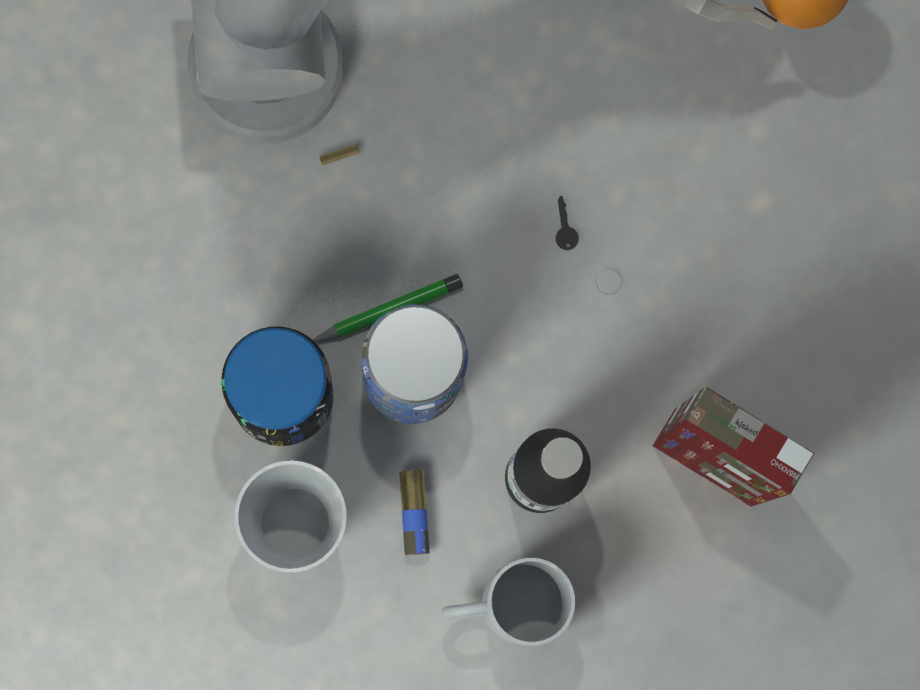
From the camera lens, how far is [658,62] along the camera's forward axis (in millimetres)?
1957

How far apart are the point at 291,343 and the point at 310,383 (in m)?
0.035

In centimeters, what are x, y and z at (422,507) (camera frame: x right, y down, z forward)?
(-3.1, 13.6, 188.2)

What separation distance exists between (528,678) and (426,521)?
0.158 metres

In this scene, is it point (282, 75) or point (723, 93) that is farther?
point (723, 93)

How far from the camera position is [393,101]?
6.376ft

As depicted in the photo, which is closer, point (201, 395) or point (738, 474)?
point (738, 474)

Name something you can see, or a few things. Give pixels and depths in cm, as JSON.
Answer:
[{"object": "marker", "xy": [377, 311], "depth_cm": 190.7}]

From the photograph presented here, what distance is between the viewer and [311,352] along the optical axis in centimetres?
177.6

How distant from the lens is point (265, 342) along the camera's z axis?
1.776 metres

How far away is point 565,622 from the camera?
1801 millimetres

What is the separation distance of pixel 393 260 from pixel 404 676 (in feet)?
1.158

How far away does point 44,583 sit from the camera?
6.170 feet

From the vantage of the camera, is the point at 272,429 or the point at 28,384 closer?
the point at 272,429

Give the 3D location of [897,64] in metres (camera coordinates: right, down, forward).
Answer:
(0.382, -0.245, 1.964)

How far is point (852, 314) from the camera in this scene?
6.349 ft

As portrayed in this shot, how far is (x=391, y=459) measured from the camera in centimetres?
190.5

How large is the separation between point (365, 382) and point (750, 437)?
0.322 meters
